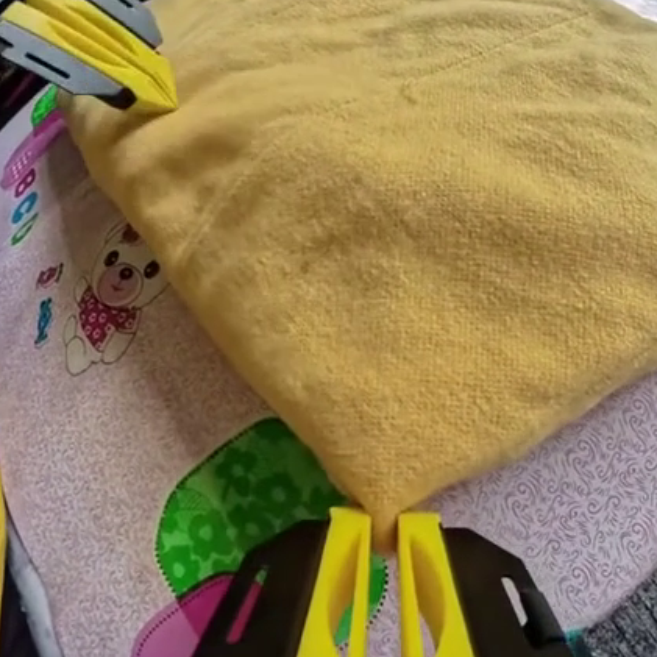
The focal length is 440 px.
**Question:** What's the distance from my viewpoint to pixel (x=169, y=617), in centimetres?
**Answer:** 22.5 centimetres

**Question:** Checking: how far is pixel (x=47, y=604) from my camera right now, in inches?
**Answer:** 10.0 inches

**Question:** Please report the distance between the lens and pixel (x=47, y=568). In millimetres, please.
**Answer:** 268 millimetres

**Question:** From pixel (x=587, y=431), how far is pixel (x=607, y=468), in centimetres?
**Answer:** 2.3 centimetres

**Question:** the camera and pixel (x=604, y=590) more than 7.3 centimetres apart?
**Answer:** Yes

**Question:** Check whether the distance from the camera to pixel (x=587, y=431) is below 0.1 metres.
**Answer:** No

